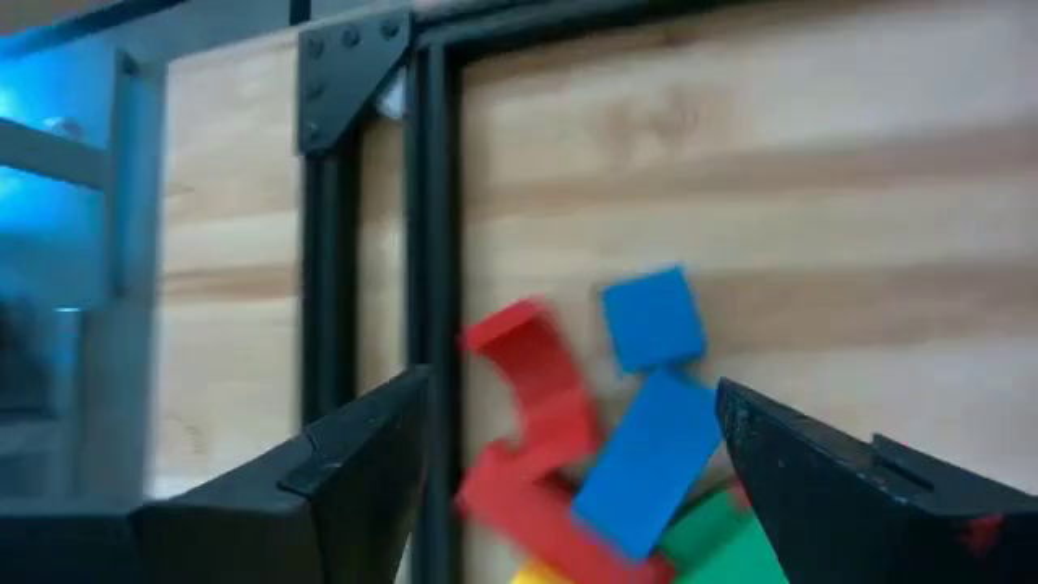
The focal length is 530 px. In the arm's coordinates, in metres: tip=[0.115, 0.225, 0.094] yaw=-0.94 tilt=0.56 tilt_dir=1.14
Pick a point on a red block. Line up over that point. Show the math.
Red block: at (527, 365)
Where the gripper would land: (628, 379)
Error right in the picture: about -0.037 m
Error up in the picture: about 0.005 m
Picture right, in the arm's axes = (cos(yaw), sin(yaw)) = (cos(-0.94), sin(-0.94)) = (0.590, -0.808)
Picture up, in the arm's axes = (-sin(yaw), cos(yaw)) = (0.808, 0.590)
Move = error right * picture right + error up * picture up = -0.037 * (0.590, -0.808) + 0.005 * (0.808, 0.590) = (-0.018, 0.033) m
New position = tip + move = (0.115, 0.225) + (-0.018, 0.033) = (0.097, 0.258) m
Distance to move = sqrt((-0.018)^2 + 0.033^2) = 0.038 m
Lined up before the move (within 0.02 m)? 0.038 >= 0.02, so no
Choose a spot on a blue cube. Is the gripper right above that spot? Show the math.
Blue cube: at (652, 317)
Where the gripper would land: (628, 379)
Error right in the picture: about 0.012 m
Error up in the picture: about 0.023 m
Picture right, in the arm's axes = (cos(yaw), sin(yaw)) = (cos(-0.94), sin(-0.94)) = (0.590, -0.808)
Picture up, in the arm's axes = (-sin(yaw), cos(yaw)) = (0.808, 0.590)
Move = error right * picture right + error up * picture up = 0.012 * (0.590, -0.808) + 0.023 * (0.808, 0.590) = (0.026, 0.004) m
New position = tip + move = (0.115, 0.225) + (0.026, 0.004) = (0.141, 0.229) m
Distance to move = sqrt(0.026^2 + 0.004^2) = 0.026 m
Lined up (within 0.02 m)? 0.026 >= 0.02, so no
